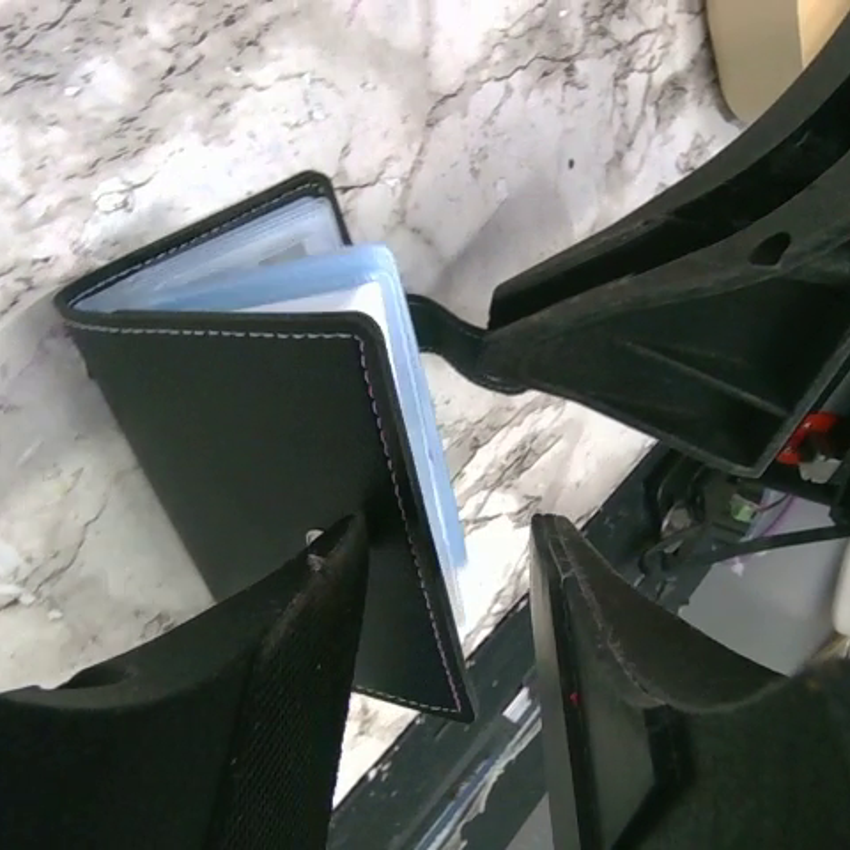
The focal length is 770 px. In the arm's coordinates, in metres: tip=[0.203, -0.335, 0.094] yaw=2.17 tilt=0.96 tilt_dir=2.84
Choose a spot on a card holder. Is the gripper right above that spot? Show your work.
Card holder: pixel (250, 397)
Going straight down, the gripper lands at: (432, 524)
Offset right in the image ≈ -0.020 m
Offset up in the image ≈ 0.024 m
Image right, in the arm's axes = (cos(yaw), sin(yaw)) = (cos(2.17), sin(2.17)) = (-0.564, 0.826)
Image up, in the arm's axes = (-sin(yaw), cos(yaw)) = (-0.826, -0.564)
Move = offset right · image right + offset up · image up = -0.020 · (-0.564, 0.826) + 0.024 · (-0.826, -0.564) = (-0.009, -0.030) m
New position = tip + move = (0.203, -0.335) + (-0.009, -0.030) = (0.194, -0.365) m
Length of the move = √((-0.009)² + (-0.030)²) = 0.031 m
Lined up (within 0.02 m)? 0.031 ≥ 0.02, so no
